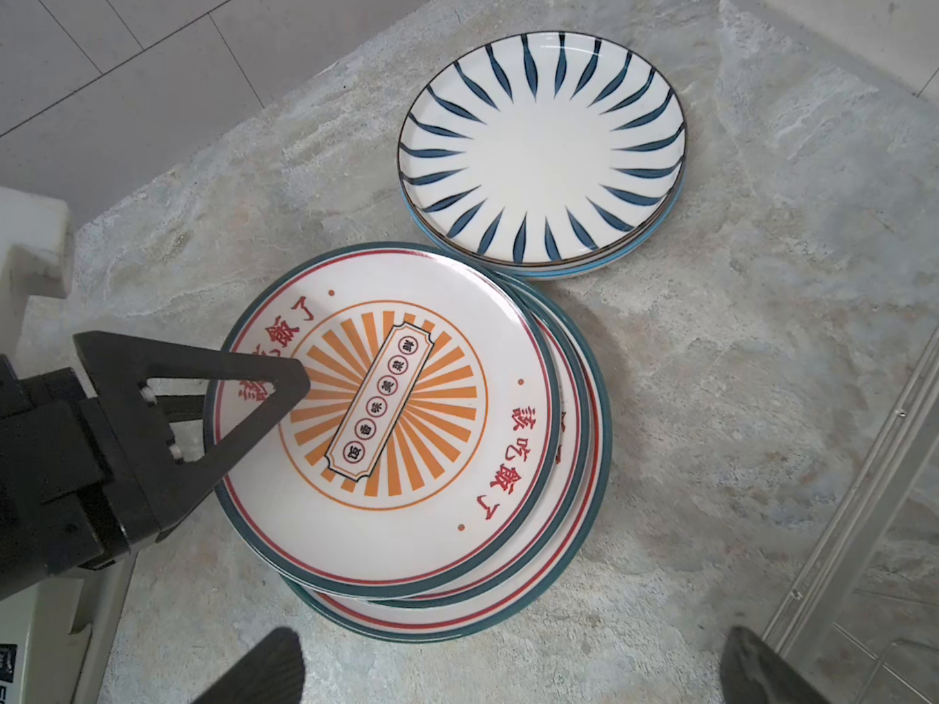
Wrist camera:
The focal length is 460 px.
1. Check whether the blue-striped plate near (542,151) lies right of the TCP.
Yes
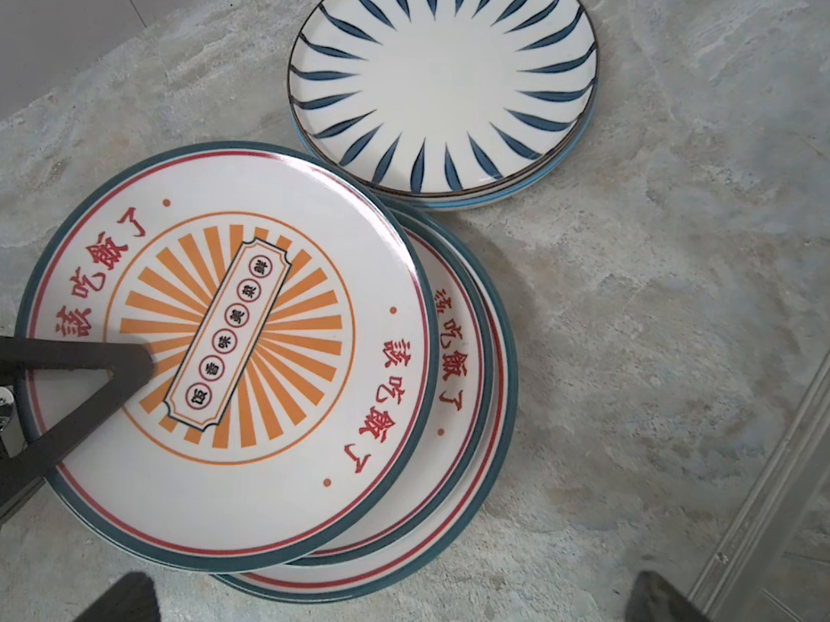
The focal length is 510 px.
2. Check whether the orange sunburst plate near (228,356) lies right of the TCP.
No
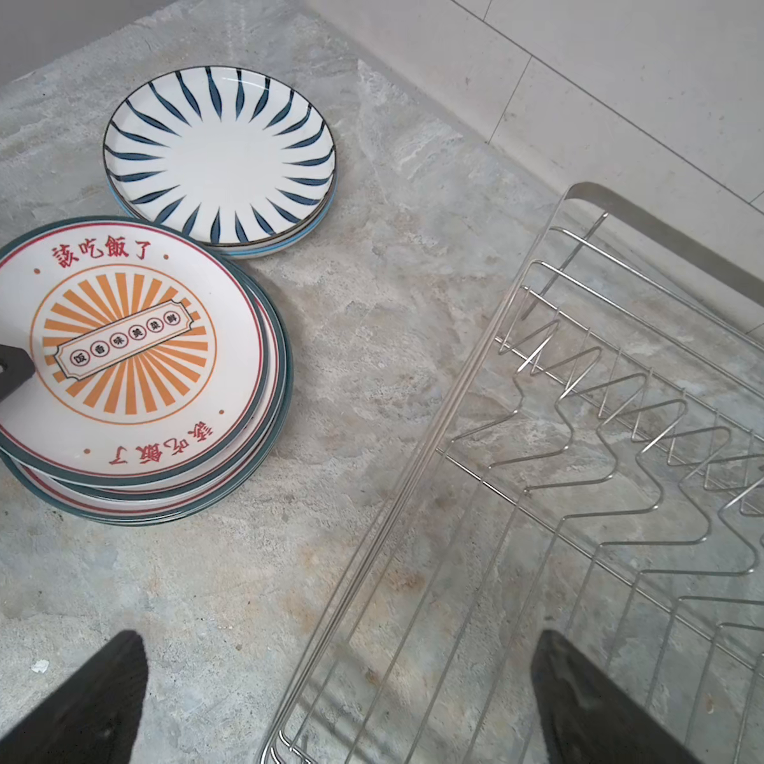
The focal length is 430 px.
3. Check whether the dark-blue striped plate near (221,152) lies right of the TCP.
No
